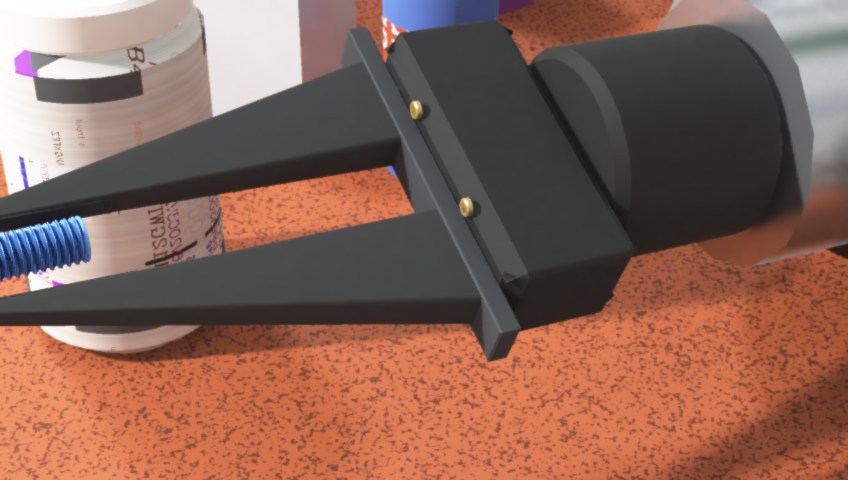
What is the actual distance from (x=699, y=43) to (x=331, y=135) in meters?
0.11

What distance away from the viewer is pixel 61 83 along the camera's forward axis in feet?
1.35

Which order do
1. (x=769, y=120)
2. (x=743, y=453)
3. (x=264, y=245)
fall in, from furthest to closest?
(x=743, y=453) → (x=769, y=120) → (x=264, y=245)

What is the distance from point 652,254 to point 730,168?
140 mm

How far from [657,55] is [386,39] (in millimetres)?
175

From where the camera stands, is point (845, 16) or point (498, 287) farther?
point (845, 16)

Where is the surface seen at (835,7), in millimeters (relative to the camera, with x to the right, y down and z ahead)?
(115, -65, 399)

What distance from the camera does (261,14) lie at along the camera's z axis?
0.56 m

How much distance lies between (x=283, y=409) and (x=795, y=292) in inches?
7.35

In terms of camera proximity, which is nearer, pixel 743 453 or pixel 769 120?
pixel 769 120

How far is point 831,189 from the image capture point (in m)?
0.39

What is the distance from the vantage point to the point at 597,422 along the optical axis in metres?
0.45

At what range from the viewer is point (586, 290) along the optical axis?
369mm

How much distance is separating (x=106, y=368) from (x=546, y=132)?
0.18 metres

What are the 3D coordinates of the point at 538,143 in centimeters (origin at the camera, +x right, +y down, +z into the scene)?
(3.0, -2.6, 37.9)

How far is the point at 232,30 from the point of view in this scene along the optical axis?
571 millimetres

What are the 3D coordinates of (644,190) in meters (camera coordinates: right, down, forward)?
(0.058, -0.013, 0.374)

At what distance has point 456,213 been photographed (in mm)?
368

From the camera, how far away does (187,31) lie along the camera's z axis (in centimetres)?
43.1

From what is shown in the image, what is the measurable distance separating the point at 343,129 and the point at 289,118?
1.5 cm

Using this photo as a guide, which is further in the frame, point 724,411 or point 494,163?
point 724,411

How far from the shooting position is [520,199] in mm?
366

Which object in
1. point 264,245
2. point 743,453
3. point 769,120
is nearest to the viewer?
point 264,245
